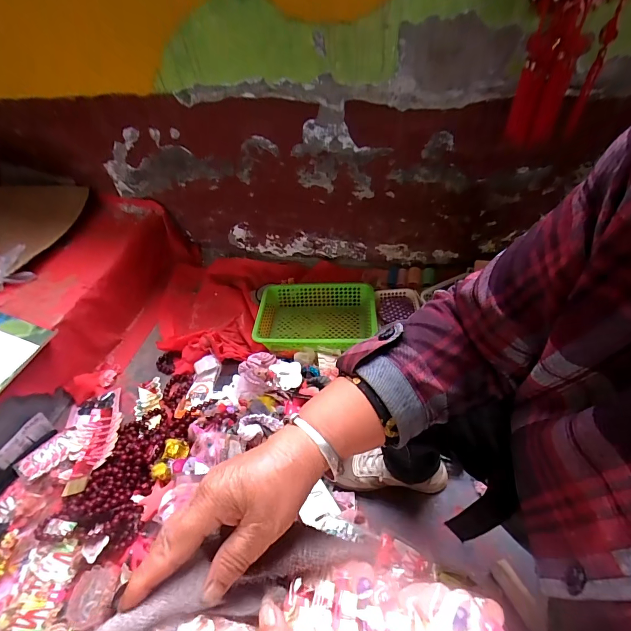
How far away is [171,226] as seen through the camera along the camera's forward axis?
1.327 m

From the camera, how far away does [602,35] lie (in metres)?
0.600

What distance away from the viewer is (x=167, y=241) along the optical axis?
1.291m

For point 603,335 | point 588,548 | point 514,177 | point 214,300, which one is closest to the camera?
point 603,335

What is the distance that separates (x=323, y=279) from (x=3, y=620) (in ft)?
3.548

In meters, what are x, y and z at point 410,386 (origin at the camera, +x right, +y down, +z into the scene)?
(0.079, 0.059, 0.296)

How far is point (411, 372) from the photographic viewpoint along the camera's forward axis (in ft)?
0.985

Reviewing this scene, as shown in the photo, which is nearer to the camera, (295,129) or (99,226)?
(295,129)

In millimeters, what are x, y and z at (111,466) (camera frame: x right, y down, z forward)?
(-458, 339, 801)

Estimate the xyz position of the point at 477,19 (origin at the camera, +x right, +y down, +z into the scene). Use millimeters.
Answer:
(276, -504, 606)

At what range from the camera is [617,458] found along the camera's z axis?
7.62 inches

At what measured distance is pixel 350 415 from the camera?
277 millimetres

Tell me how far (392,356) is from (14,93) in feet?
5.222

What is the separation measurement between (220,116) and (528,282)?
1.024 metres

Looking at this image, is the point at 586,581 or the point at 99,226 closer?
the point at 586,581

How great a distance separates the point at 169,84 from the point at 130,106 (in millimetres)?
150

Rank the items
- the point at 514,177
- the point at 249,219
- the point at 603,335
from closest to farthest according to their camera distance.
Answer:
the point at 603,335 → the point at 514,177 → the point at 249,219

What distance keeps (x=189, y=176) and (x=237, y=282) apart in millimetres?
384

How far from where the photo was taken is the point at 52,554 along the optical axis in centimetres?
70.3

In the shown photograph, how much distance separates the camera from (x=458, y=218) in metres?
1.020

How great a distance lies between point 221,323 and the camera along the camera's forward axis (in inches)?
43.89

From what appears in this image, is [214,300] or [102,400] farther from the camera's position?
[214,300]

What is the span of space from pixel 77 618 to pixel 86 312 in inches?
27.27
